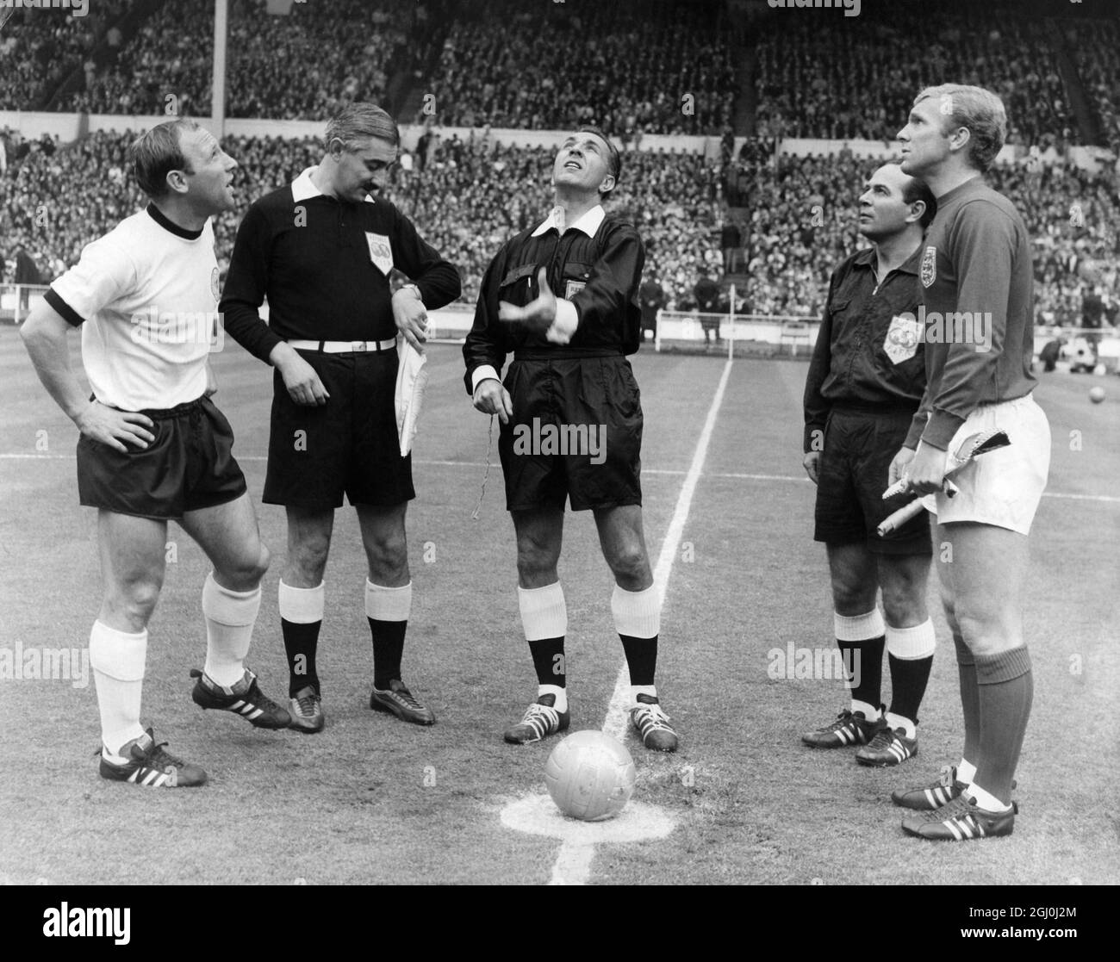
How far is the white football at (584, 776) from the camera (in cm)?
435.2
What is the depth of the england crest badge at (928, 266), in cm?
430.5
